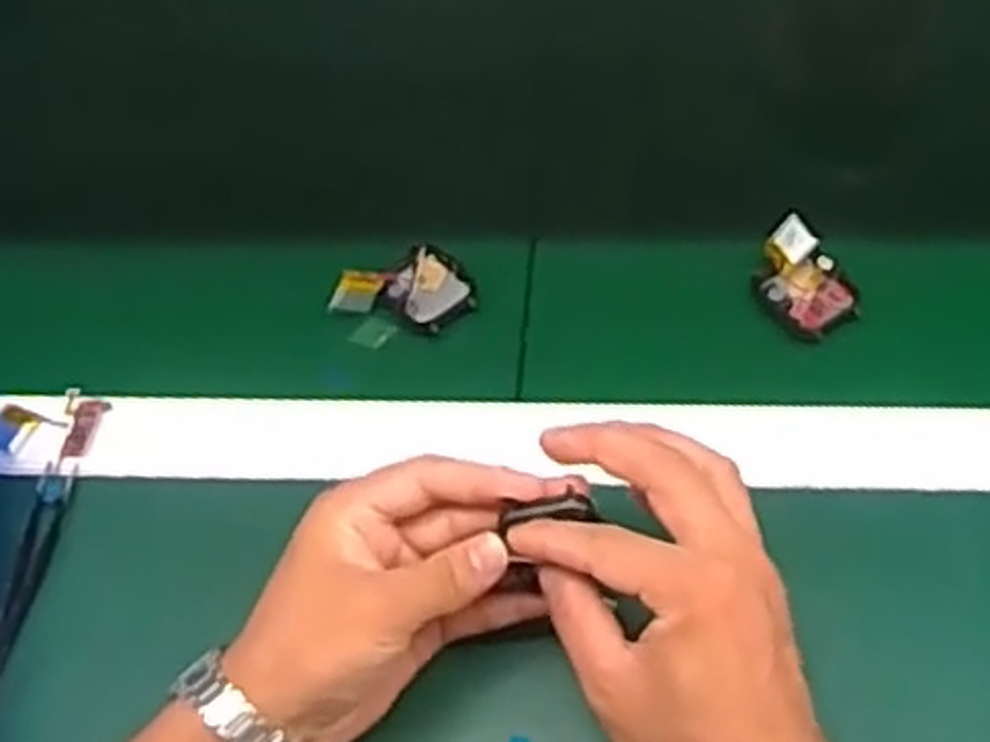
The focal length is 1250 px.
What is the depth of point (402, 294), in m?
0.584
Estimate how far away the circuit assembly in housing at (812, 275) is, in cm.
57.4
